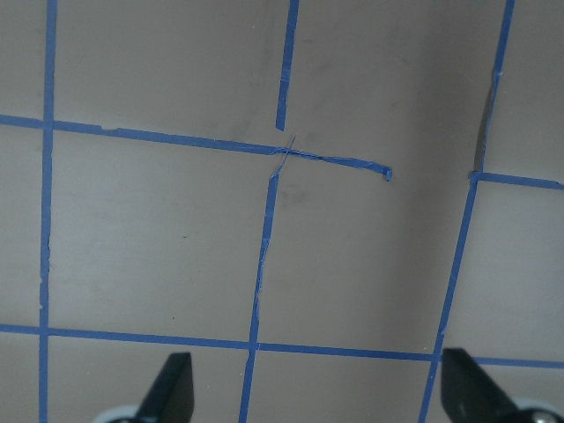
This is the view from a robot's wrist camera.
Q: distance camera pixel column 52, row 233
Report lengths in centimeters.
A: 45.4
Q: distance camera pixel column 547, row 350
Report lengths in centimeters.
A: 54.0
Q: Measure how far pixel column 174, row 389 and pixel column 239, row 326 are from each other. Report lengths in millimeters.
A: 382
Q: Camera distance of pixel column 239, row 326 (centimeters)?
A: 49.6
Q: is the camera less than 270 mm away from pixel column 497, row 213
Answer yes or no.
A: no
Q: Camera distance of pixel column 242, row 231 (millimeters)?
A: 473
